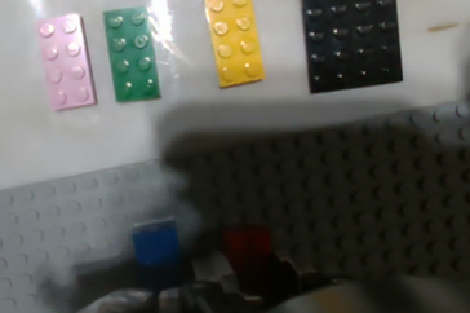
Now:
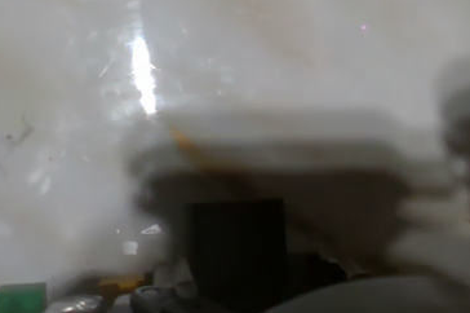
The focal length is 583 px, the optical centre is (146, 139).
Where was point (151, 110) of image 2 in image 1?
out of view
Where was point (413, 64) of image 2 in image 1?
out of view
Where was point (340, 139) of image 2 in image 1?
out of view
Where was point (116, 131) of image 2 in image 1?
out of view
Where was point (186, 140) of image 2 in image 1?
out of view
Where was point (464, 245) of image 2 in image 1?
out of view
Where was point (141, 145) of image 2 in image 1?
out of view
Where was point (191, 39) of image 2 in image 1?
out of view
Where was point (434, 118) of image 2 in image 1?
out of view
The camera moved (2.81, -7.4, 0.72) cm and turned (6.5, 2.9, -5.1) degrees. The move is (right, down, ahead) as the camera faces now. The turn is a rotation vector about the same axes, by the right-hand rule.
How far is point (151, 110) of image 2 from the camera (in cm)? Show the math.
Same point in image 1: out of view, so can't triangulate
Depth ≈ 20.6 cm
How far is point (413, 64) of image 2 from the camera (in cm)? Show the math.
Same point in image 1: out of view, so can't triangulate
Depth ≈ 20.7 cm
